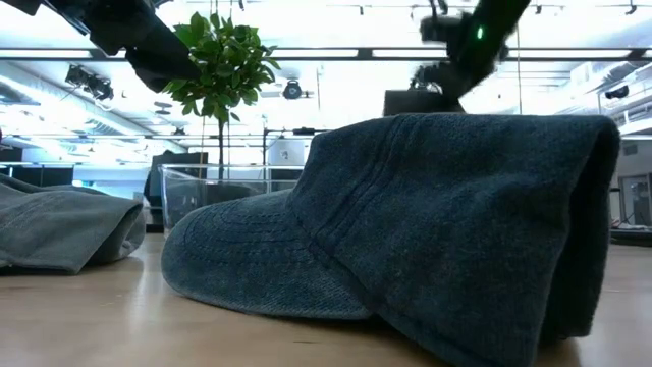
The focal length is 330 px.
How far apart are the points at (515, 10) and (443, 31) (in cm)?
8.6
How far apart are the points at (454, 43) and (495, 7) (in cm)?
6.3
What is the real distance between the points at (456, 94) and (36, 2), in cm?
49.0
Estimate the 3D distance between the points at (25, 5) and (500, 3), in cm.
52.8
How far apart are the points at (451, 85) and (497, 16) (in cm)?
9.6
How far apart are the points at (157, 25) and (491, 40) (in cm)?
38.7
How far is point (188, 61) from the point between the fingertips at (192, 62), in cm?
2.3
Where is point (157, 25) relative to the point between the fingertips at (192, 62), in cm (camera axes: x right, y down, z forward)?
-2.1, -2.4, -2.4
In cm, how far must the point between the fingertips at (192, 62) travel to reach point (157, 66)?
5.0
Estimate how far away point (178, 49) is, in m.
0.30
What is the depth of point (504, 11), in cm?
39.9
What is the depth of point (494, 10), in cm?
40.3
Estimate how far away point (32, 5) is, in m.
0.36
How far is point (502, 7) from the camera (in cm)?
39.7
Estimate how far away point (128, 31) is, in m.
0.29
